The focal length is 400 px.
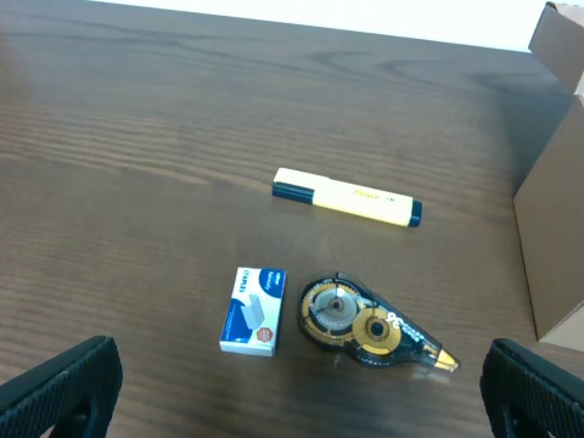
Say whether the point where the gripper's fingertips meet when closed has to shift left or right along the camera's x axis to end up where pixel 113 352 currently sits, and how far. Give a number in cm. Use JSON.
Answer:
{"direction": "left", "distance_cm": 4.4}

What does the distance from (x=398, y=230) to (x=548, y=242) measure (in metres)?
0.099

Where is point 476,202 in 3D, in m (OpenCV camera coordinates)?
(0.153, -0.014, 0.326)

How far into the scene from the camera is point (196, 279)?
0.858 feet

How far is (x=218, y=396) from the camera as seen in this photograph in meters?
0.211

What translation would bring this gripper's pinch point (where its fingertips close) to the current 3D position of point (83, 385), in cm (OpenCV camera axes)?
(-4.4, 0.0, -1.4)

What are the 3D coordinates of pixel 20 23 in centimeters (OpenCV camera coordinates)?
(-35.1, -25.2, 51.0)

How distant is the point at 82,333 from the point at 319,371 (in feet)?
0.459

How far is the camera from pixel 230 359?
0.225m

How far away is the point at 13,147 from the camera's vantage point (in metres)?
0.342

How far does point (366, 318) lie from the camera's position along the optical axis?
0.766ft

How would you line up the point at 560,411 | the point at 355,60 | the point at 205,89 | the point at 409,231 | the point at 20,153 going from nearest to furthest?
the point at 560,411
the point at 409,231
the point at 20,153
the point at 205,89
the point at 355,60

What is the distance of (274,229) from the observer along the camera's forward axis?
29.5cm

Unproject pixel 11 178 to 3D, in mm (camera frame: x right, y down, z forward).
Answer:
(-224, -33, 316)

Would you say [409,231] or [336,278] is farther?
[409,231]

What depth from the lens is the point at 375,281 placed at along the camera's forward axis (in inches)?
10.52

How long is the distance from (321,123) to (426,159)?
0.107m

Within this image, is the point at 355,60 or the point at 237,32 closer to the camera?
the point at 355,60

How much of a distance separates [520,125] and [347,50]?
9.01 inches

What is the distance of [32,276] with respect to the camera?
256 millimetres

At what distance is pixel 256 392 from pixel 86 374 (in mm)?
147

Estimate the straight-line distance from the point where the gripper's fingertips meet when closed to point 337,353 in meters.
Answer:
0.145

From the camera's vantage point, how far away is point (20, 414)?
0.211 ft

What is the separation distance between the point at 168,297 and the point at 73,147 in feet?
0.609

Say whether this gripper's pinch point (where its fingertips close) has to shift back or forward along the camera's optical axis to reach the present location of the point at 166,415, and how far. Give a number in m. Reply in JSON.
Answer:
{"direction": "forward", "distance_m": 0.109}

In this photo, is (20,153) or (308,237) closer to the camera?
(308,237)

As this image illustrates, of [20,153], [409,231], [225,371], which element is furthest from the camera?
[20,153]
